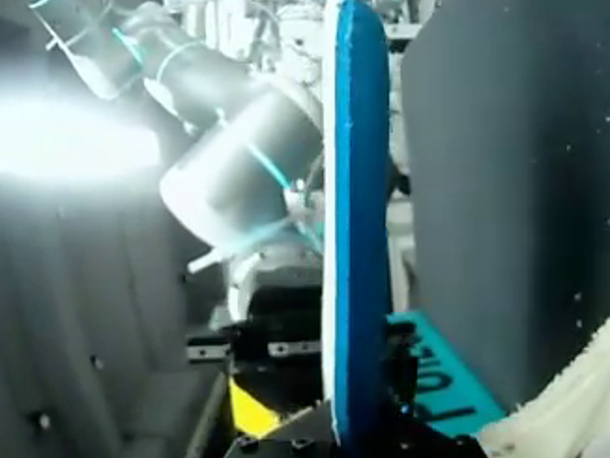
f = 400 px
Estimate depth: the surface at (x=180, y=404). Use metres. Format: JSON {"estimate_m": 3.79}
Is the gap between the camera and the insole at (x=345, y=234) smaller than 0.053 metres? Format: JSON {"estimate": false}
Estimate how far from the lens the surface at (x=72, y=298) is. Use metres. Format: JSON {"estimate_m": 2.94}
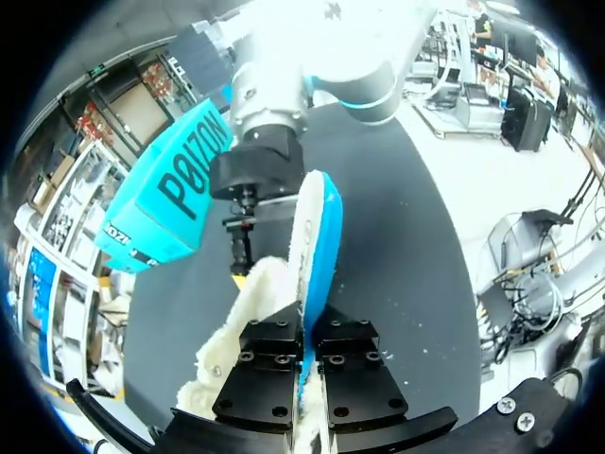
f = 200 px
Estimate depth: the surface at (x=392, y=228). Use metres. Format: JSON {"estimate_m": 0.23}
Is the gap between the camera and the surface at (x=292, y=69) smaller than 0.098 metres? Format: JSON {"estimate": false}
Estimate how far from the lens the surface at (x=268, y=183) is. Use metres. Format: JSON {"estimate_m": 0.17}
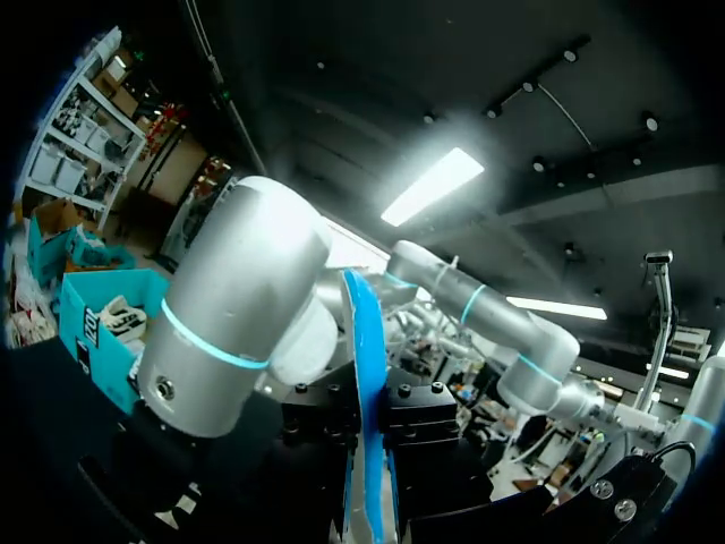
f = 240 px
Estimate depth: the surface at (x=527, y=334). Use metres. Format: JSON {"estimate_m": 0.39}
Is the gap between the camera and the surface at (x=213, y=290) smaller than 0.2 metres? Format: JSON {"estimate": true}
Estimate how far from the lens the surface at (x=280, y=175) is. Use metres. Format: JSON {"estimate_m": 4.13}
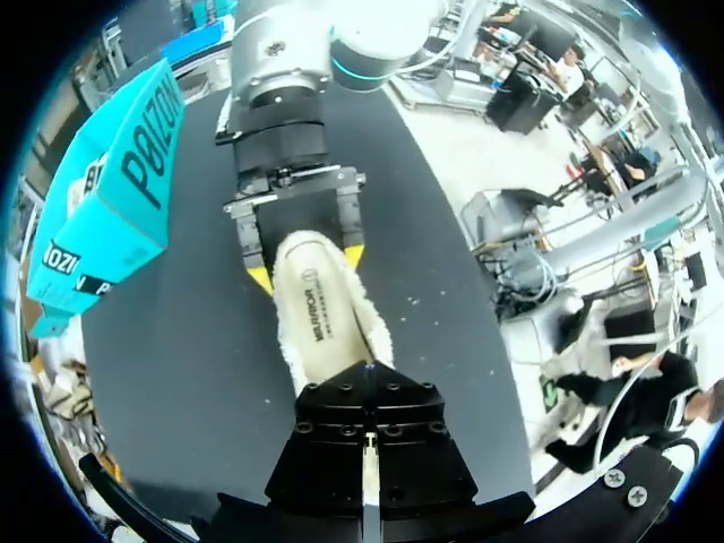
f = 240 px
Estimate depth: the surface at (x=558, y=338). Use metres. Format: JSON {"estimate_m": 0.78}
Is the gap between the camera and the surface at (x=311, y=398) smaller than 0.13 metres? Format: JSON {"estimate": true}
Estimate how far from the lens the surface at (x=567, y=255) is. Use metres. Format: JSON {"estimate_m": 0.70}
